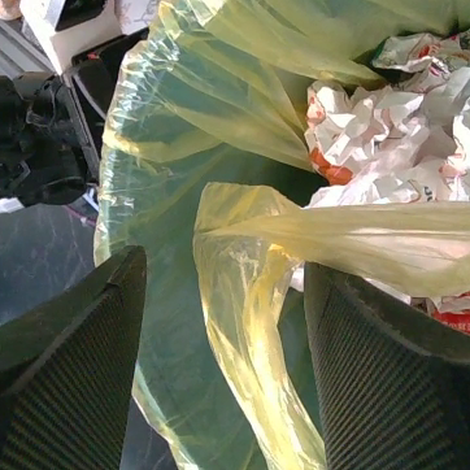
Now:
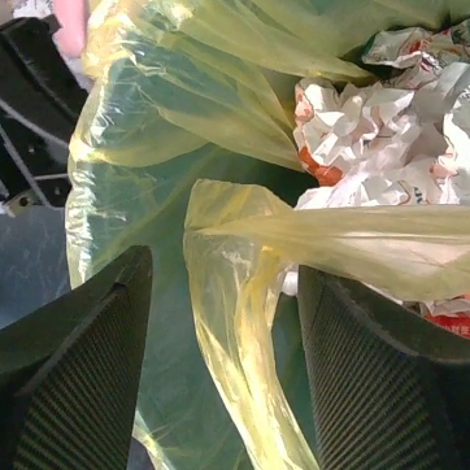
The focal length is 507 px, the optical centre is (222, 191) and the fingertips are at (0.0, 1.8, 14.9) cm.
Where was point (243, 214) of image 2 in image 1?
[250, 214]
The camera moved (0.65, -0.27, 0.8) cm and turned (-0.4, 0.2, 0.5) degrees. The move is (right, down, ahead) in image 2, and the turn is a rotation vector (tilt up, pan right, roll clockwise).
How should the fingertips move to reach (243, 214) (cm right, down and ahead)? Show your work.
Same point in image 1: (250, 214)
Lens distortion: small
Corrected for the turn = (250, 214) rotated by (0.4, -0.2, -0.5) degrees = (248, 210)
Shift in x = 248 − 243 = 5 px, too small to triangulate
Estimated depth ≈ 14.5 cm
Right of the camera = (x − centre x) × depth ÷ focal length = (243 − 222) × 14.5 ÷ 507 = 0.6 cm
Down from the camera = (y − centre y) × depth ÷ focal length = (214 − 191) × 14.5 ÷ 507 = 0.7 cm
Offset = (right, down, depth) − fingertips = (0.6, 0.7, 14.5) − (0.0, 1.8, 14.9) = (0.6, -1.1, -0.4) cm
Between the fingers? maybe
